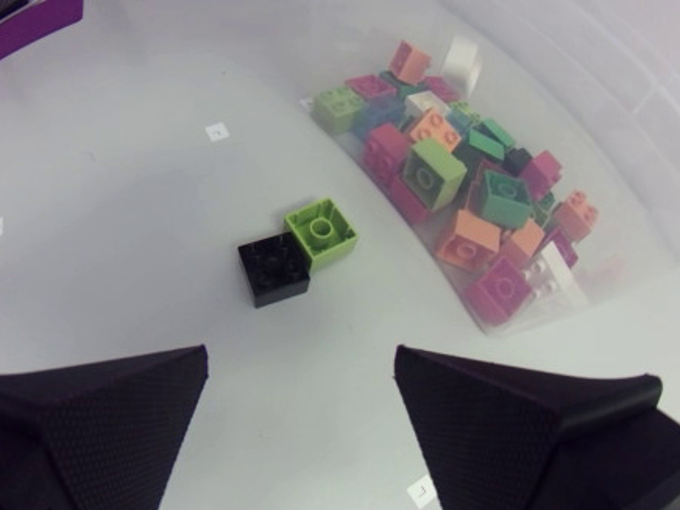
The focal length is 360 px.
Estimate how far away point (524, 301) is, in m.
0.16
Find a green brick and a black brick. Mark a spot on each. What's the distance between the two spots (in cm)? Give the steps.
Green brick: pixel (320, 233), depth ≈ 21.0 cm
Black brick: pixel (275, 265), depth ≈ 19.1 cm
Gap across the image ≈ 3.2 cm
Depth gap = 21.0 - 19.1 = 1.9 cm
Total distance = √(gap across the image² + depth gap²) = √(3.2² + 1.9²) = 3.7 cm
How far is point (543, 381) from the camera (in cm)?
5.5
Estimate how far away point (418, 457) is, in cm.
16.9
